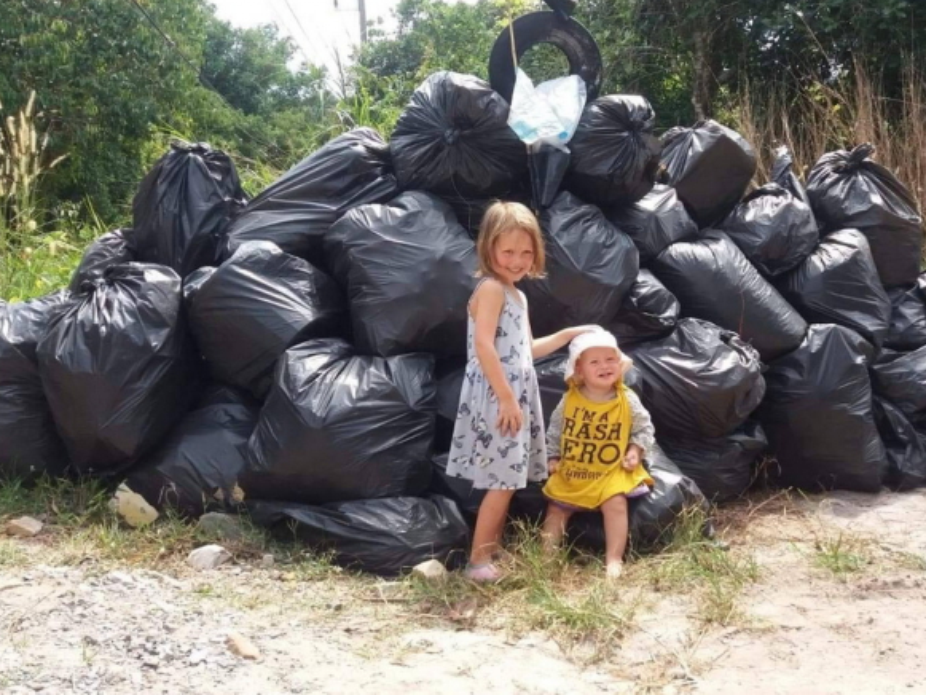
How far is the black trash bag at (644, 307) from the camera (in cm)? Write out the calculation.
Opposite edges: (659, 280), (622, 346)
True span ≈ 25.9 cm
Span in pixels = √((659 − 622)² + (346 − 280)²) = 76 px
Focal length ≈ 1070 px
Depth = focal length × true span ÷ span in pixels = 1070 × 25.9 ÷ 76 = 364.6 cm
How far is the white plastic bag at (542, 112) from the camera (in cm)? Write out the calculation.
Opposite edges: (560, 76), (560, 147)
True span ≈ 24.5 cm
Span in pixels = 147 − 76 = 71 px
Depth = focal length × true span ÷ span in pixels = 1070 × 24.5 ÷ 71 = 369.2 cm
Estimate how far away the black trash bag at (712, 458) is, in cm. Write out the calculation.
Opposite edges: (659, 444), (767, 444)
True span ≈ 37.7 cm
Span in pixels = 767 − 659 = 108 px
Depth = focal length × true span ÷ span in pixels = 1070 × 37.7 ÷ 108 = 373.5 cm
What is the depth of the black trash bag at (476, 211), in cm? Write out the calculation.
Opposite edges: (442, 200), (528, 197)
True span ≈ 29.9 cm
Span in pixels = √((528 − 442)² + (200 − 197)²) = 86 px
Depth = focal length × true span ÷ span in pixels = 1070 × 29.9 ÷ 86 = 372.0 cm
